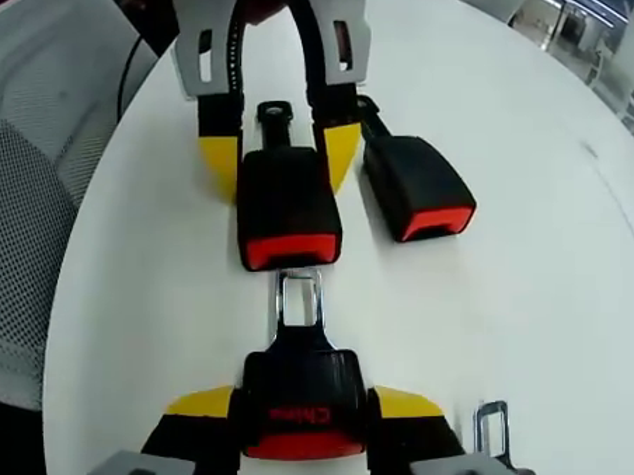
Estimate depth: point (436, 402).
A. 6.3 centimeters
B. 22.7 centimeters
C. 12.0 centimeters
C. 12.0 centimeters
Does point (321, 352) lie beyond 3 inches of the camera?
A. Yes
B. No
A. Yes
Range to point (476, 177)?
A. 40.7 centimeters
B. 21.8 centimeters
B. 21.8 centimeters
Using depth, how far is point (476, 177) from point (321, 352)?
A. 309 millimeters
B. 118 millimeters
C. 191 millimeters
C. 191 millimeters
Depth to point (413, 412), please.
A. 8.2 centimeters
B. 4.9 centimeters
A. 8.2 centimeters
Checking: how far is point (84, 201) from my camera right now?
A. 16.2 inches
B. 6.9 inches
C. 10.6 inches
B. 6.9 inches
